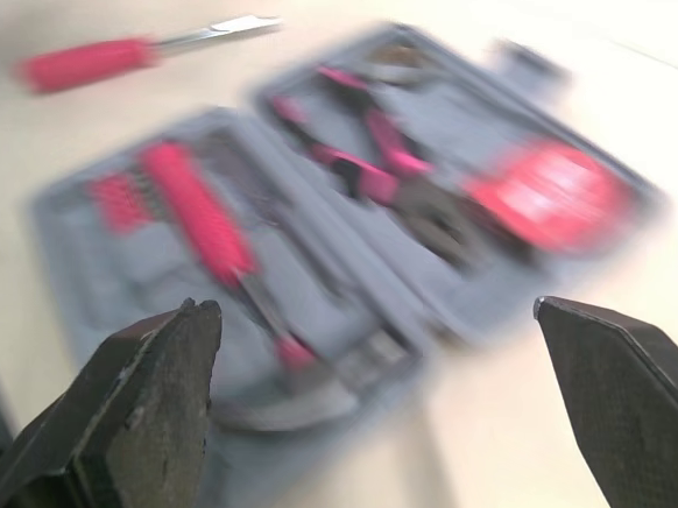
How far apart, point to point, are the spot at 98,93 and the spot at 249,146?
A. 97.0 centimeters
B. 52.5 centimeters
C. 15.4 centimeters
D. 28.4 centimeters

C.

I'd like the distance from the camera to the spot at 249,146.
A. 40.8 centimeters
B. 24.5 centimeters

B.

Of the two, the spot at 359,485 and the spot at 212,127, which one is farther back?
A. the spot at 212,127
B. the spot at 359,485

A.

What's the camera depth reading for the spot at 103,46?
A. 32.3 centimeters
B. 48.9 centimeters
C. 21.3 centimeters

A.

